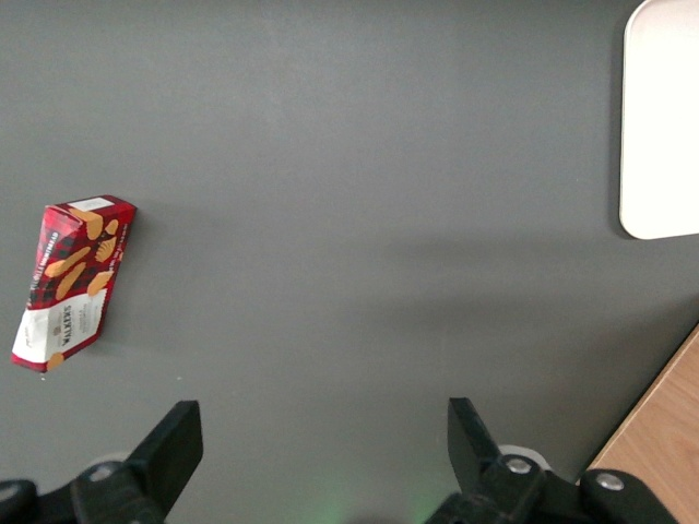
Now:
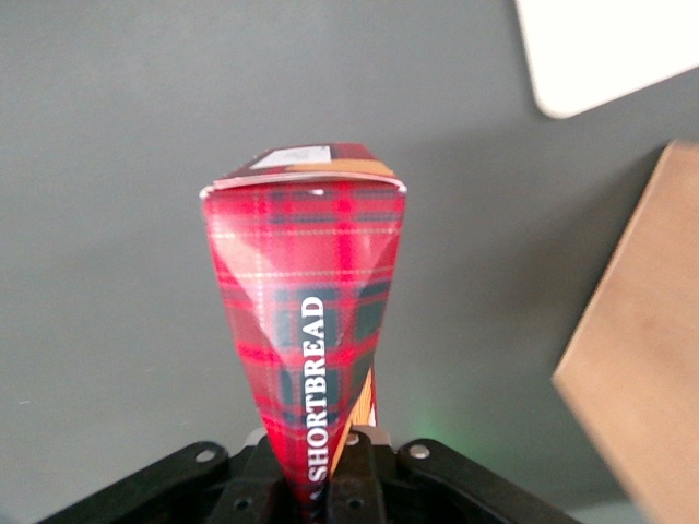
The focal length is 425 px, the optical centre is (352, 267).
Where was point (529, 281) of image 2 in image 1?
[570, 381]
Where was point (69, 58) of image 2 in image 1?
[222, 80]
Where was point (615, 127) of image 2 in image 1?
[682, 258]
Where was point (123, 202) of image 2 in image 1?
[219, 212]
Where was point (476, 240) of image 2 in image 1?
[531, 330]
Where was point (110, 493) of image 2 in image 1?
on the gripper
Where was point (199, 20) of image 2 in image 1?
[345, 77]
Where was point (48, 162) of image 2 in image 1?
[167, 160]
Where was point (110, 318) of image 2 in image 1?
[164, 316]
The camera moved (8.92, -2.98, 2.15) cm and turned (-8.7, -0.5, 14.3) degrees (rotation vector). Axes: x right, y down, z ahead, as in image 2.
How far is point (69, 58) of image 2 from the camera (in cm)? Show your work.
In image 1: (222, 80)
Lens distortion: small
Corrected for the turn = (222, 80) rotated by (8.7, 0.5, -14.3) degrees = (163, 40)
Parallax in x = 163 - 69 = 94 px
Pixels from centre = 163 - 352 = -189 px
Depth = (focal length · move right - pixels from centre · move ahead) / parallax = (425 · 8.92 - (-189) · 2.15) / 94 = (3791 - (-406.35)) / 94 = 4197.35 / 94 = 44.7 cm
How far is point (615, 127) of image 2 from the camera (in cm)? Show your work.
In image 1: (682, 258)
Lens distortion: small
Corrected for the turn = (682, 258) rotated by (8.7, 0.5, -14.3) degrees = (677, 108)
Parallax in x = 677 - 615 = 62 px
Pixels from centre = 677 - 352 = 325 px
Depth = (focal length · move right - pixels from centre · move ahead) / parallax = (425 · 8.92 - 325 · 2.15) / 62 = (3791 - 698.75) / 62 = 3092.25 / 62 = 49.9 cm
